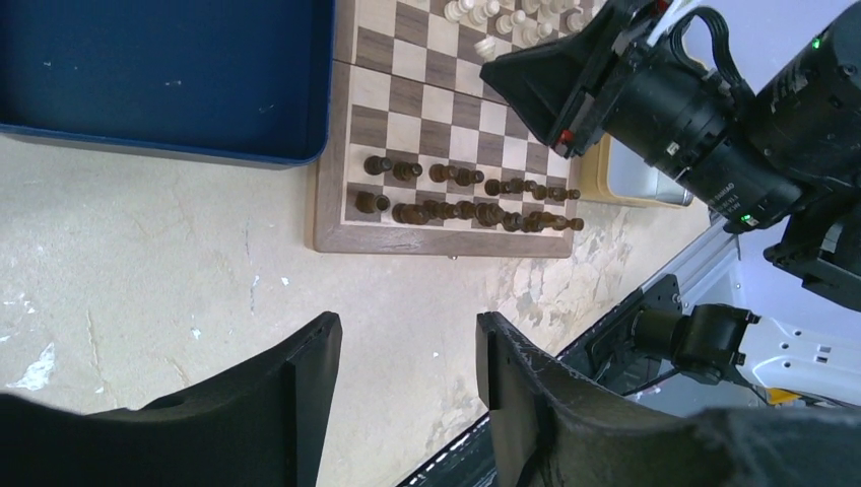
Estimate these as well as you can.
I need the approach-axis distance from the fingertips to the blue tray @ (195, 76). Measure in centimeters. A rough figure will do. About 20cm.
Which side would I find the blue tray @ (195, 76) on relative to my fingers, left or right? Left.
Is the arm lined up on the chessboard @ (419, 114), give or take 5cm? No.
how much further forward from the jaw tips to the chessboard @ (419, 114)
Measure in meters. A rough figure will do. About 0.25m.
